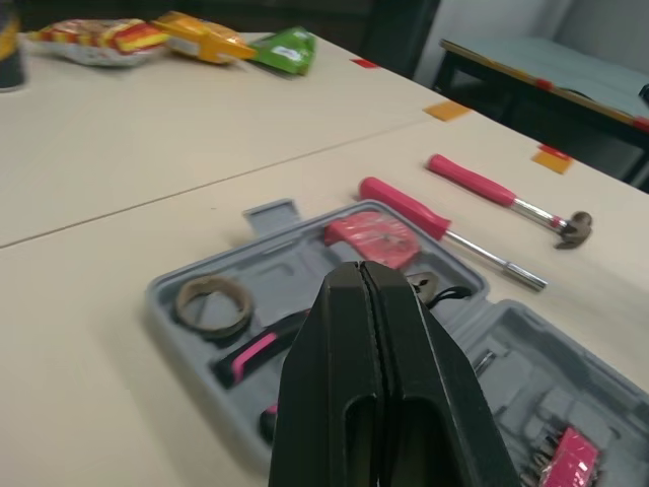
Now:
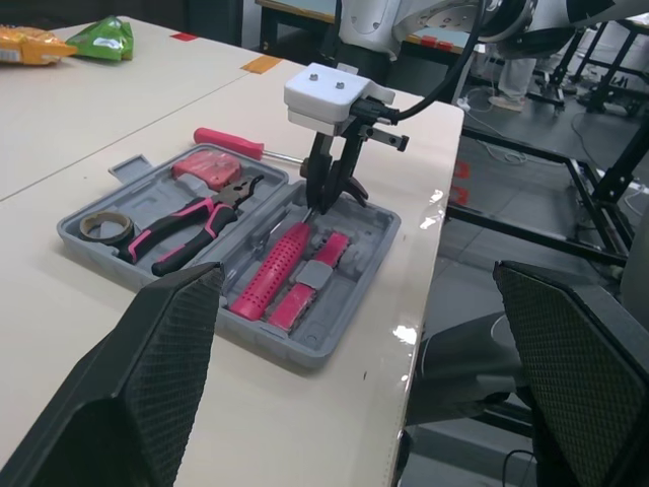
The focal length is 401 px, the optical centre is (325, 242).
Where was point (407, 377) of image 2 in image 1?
out of view
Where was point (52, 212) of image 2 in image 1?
[155, 252]
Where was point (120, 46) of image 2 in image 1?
[299, 58]
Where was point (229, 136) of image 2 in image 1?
[407, 197]
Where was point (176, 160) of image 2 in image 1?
[333, 217]
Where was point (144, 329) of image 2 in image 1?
on the gripper
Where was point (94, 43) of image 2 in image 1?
[274, 50]
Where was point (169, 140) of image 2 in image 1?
[328, 182]
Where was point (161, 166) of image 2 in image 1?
[312, 222]
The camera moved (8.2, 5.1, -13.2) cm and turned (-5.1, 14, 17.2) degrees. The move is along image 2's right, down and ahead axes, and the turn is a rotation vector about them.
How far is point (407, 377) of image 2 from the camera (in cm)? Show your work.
Same point in image 1: out of view, so can't triangulate
Estimated depth ≈ 26.8 cm
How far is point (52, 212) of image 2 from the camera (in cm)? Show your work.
Same point in image 1: (155, 252)
Lens distortion: small
With the camera's turn undone = (155, 252) rotated by (5.1, -14, -17.2) degrees = (33, 289)
Parallax in y = 289 - 212 = 77 px
Pixels from centre = 289 - 242 = 47 px
Depth = (focal length * move down - pixels from centre * move ahead) / parallax = (401 * 5.1 - 47 * (-13.2)) / 77 = (2045.1 - (-620.4)) / 77 = 2665.5 / 77 = 34.6 cm
